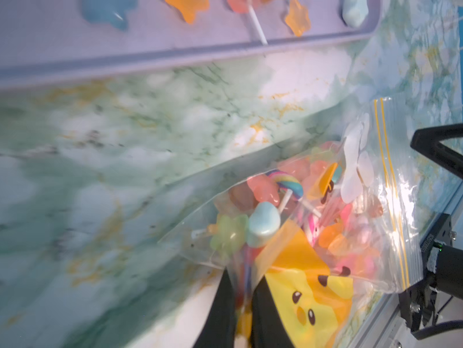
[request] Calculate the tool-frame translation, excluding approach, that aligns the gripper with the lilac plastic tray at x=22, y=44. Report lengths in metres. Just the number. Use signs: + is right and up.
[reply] [-0.079, 0.092]
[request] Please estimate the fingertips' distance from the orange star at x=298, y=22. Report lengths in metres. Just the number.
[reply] 0.153
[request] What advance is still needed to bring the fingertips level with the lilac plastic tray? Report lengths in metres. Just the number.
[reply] 0.019
